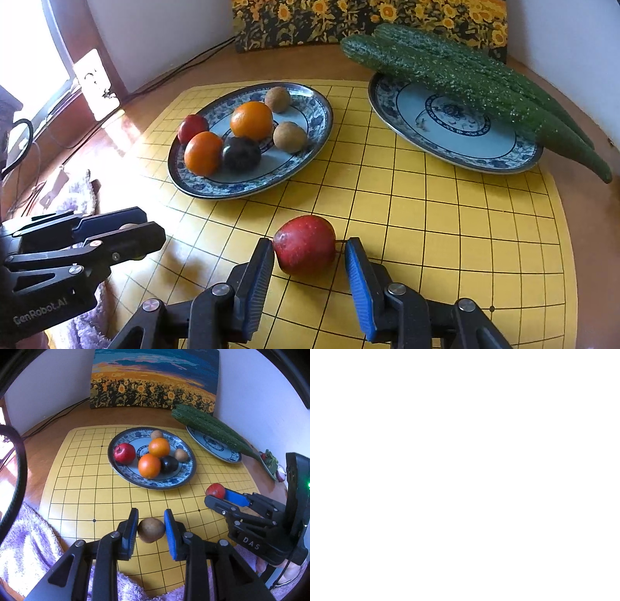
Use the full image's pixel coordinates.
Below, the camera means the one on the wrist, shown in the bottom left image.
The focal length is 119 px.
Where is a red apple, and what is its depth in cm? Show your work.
Position in the image: (124, 454)
Opposite edges: (113, 454), (136, 454)
Size in the image = 136 - 113 = 23 px
Actual size ≈ 3.2 cm
Distance = focal length · actual size / size in the image = 119 · 3.2 / 23 = 16.6 cm
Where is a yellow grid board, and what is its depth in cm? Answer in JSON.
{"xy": [97, 489], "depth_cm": 15.0}
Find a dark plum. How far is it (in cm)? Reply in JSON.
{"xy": [169, 464], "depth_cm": 16.3}
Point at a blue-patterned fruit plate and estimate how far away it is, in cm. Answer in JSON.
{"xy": [186, 477], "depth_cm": 17.5}
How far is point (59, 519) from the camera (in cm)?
11.3
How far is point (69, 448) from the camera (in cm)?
18.4
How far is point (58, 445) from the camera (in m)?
0.188
